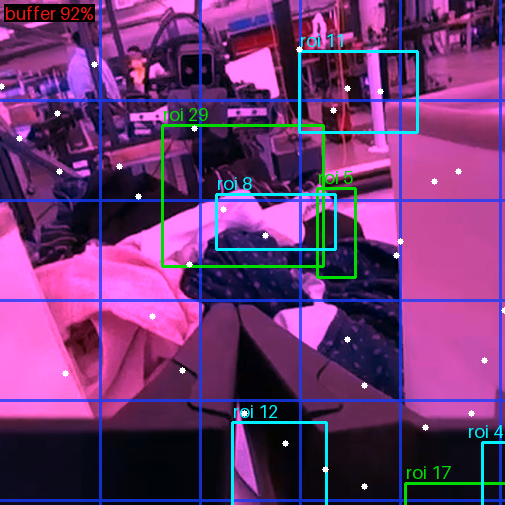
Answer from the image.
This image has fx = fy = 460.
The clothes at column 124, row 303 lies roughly 20.0 cm from the fingertips.
